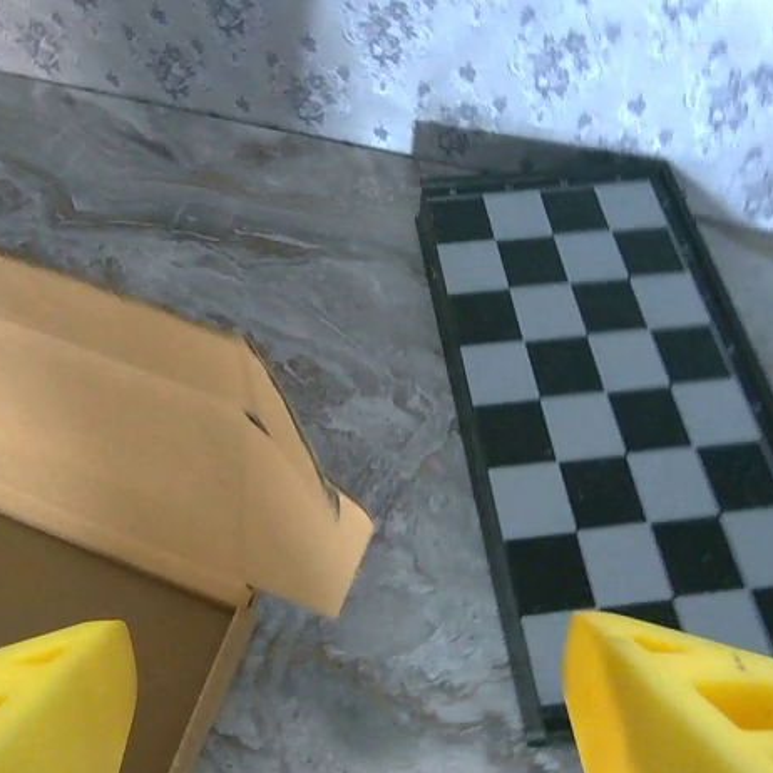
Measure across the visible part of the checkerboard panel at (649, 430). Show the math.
Actual size ≈ 16.7 cm
Endpoints: (476, 468), (752, 409)
Size in the image = √((752 - 476)² + (468 - 409)²) = 282 px
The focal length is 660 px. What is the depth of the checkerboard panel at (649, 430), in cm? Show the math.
Depth = focal length × actual size / size in the image = 660 × 16.7 / 282 = 39.1 cm
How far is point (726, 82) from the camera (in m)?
0.409
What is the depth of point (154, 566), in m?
0.349
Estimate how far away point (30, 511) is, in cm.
35.2
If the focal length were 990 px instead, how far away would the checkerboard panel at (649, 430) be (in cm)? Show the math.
Depth = focal length × actual size / size in the image = 990 × 16.7 / 282 = 58.6 cm
